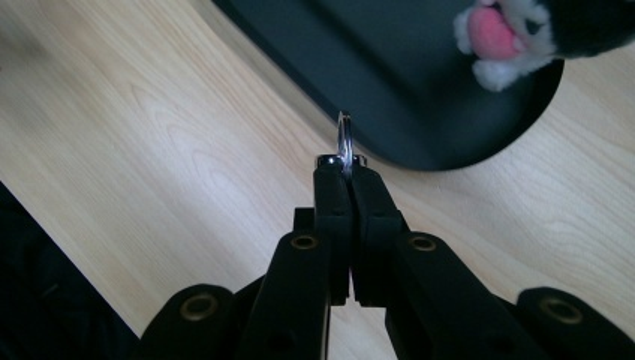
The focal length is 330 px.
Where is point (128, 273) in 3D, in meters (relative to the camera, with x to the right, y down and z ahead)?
(-0.152, 0.076, 0.260)

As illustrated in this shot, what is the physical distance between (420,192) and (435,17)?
127mm

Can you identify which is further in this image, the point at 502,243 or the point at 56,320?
the point at 56,320

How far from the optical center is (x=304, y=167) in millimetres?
246

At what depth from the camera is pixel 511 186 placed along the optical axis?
230 mm

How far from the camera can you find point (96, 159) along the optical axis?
26.5 cm

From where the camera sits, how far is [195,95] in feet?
0.842

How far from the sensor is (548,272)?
8.93 inches

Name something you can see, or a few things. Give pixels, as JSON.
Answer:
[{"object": "toy", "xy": [517, 29]}, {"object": "small metal key ring", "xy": [345, 141]}]

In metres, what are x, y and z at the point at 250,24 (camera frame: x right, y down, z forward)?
(-0.051, -0.120, 0.251)

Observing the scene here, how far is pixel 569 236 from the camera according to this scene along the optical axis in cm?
22.6

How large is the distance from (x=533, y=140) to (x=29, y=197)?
1.314ft

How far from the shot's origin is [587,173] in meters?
0.225

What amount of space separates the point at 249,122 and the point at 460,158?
15.9 centimetres

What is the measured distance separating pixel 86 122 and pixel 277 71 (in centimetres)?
16.6

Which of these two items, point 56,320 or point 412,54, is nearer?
point 412,54

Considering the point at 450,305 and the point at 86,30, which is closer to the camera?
the point at 450,305

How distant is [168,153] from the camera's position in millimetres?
258
